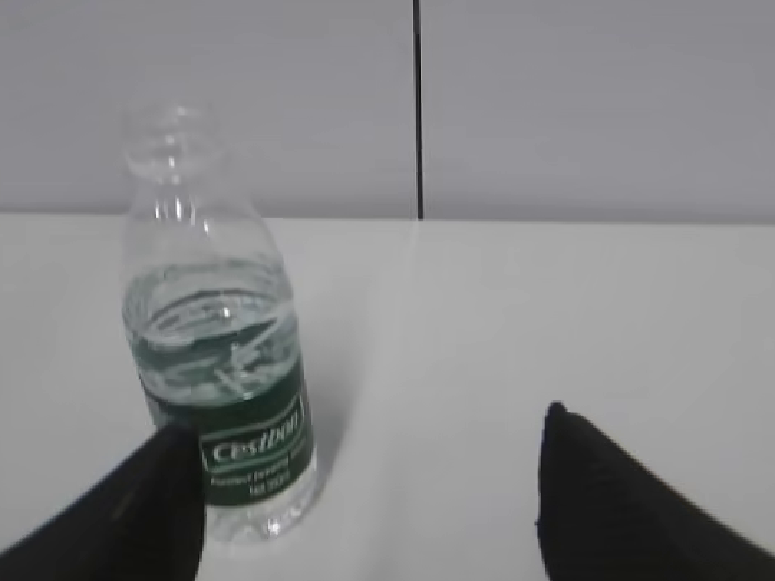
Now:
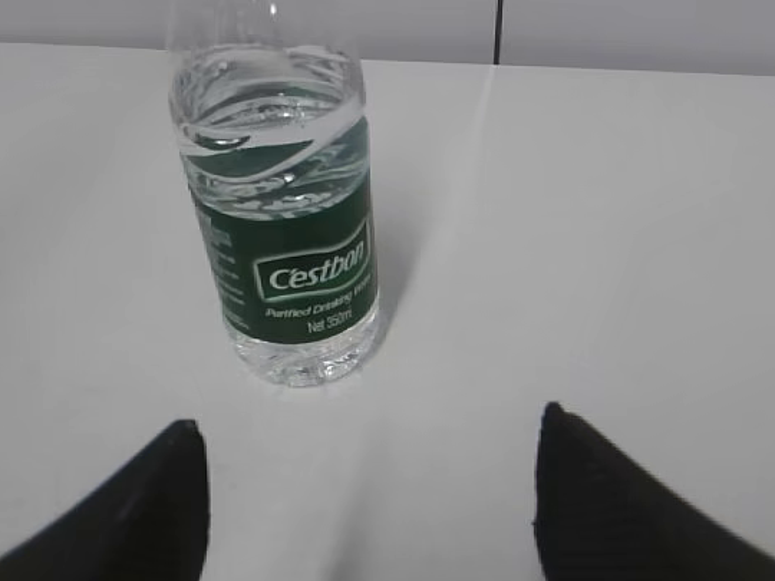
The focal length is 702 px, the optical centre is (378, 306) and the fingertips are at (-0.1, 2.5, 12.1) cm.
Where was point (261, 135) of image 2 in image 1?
[205, 334]
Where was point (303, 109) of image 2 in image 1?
[242, 307]
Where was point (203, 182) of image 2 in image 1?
[152, 376]
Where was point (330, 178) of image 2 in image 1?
[267, 363]
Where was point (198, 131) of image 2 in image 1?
[148, 336]
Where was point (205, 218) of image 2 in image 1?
[155, 406]
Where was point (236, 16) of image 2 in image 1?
[176, 237]
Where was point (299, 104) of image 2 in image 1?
[238, 302]
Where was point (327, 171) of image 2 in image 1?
[264, 357]
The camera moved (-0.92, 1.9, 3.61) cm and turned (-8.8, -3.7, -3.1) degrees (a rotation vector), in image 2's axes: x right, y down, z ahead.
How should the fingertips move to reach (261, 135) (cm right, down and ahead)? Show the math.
Same point in image 1: (205, 334)
Lens distortion: small
Corrected for the turn = (205, 334) rotated by (8.8, 3.7, 3.1) degrees = (253, 218)
Shift in y = 218 - 135 = 83 px
Pixels from centre = 218 - 306 = -88 px
Depth = (focal length * move down - pixels from centre * move ahead) / shift = (702 * 1.9 - (-88) * 3.61) / 83 = (1333.8 - (-317.68)) / 83 = 1651.48 / 83 = 19.9 cm
Right of the camera = (x - centre x) * depth / focal length = (261 - 378) * 19.9 / 702 = -3.3 cm
Down from the camera = (y - centre y) * depth / focal length = (135 - 306) * 19.9 / 702 = -4.8 cm
From the fingertips = (right, down, depth) - fingertips = (-3.3, -4.8, 19.9) - (-0.1, 2.5, 12.1) = (-3.2, -7.3, 7.8) cm
Would closing now pinch that exact spot? no
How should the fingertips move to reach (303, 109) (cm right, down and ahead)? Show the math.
Same point in image 1: (242, 307)
Lens distortion: small
Corrected for the turn = (242, 307) rotated by (8.8, 3.7, 3.1) degrees = (290, 193)
Shift in y = 193 - 109 = 84 px
Pixels from centre = 193 - 306 = -113 px
Depth = (focal length * move down - pixels from centre * move ahead) / shift = (702 * 1.9 - (-113) * 3.61) / 84 = (1333.8 - (-407.93)) / 84 = 1741.73 / 84 = 20.7 cm
Right of the camera = (x - centre x) * depth / focal length = (303 - 378) * 20.7 / 702 = -2.2 cm
Down from the camera = (y - centre y) * depth / focal length = (109 - 306) * 20.7 / 702 = -5.8 cm
From the fingertips = (right, down, depth) - fingertips = (-2.2, -5.8, 20.7) - (-0.1, 2.5, 12.1) = (-2.1, -8.3, 8.6) cm
Would closing now pinch that exact spot? no
